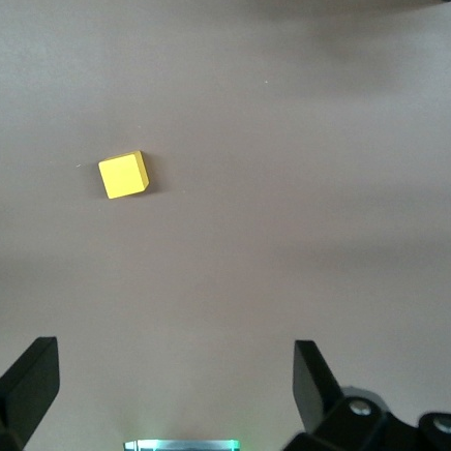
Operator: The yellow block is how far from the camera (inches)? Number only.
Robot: 20.2
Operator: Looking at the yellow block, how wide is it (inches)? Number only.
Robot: 2.3
